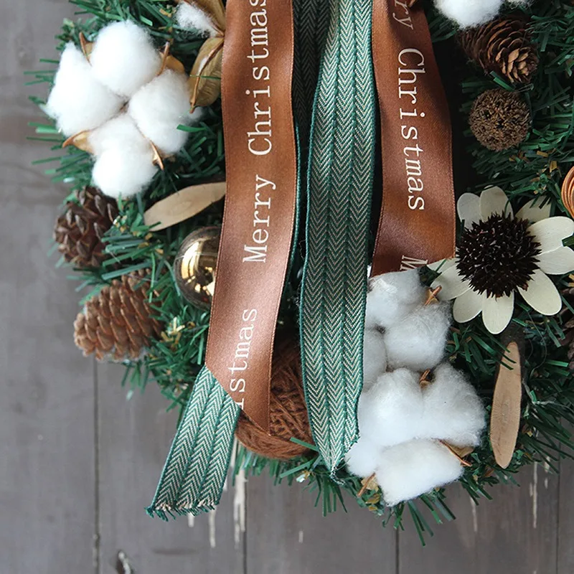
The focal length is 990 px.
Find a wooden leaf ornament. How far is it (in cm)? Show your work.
Pixel: (506, 407)
Edge pixels: (500, 466), (513, 341)
Size in pixels = √((513 - 500)² + (466 - 341)²) = 126 px
Actual size ≈ 6.9 cm
Distance from the camera = focal length · actual size / size in pixels = 990 · 6.9 / 126 = 54.2 cm
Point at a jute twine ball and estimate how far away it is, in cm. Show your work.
Pixel: (281, 407)
Edge pixels: (273, 458), (293, 336)
Size in pixels = √((293 - 273)² + (458 - 336)²) = 124 px
Actual size ≈ 6.9 cm
Distance from the camera = focal length · actual size / size in pixels = 990 · 6.9 / 124 = 55.1 cm
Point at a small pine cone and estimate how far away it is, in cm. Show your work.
Pixel: (118, 320)
Edge pixels: (87, 355), (148, 272)
Size in pixels = √((148 - 87)² + (355 - 272)²) = 103 px
Actual size ≈ 6.3 cm
Distance from the camera = focal length · actual size / size in pixels = 990 · 6.3 / 103 = 60.6 cm
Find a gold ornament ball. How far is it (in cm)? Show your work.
Pixel: (198, 265)
Edge pixels: (194, 304), (202, 227)
Size in pixels = √((202 - 194)² + (304 - 227)²) = 77 px
Actual size ≈ 4.4 cm
Distance from the camera = focal length · actual size / size in pixels = 990 · 4.4 / 77 = 56.6 cm
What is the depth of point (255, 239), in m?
0.544
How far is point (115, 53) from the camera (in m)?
0.554
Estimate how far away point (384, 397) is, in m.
0.535
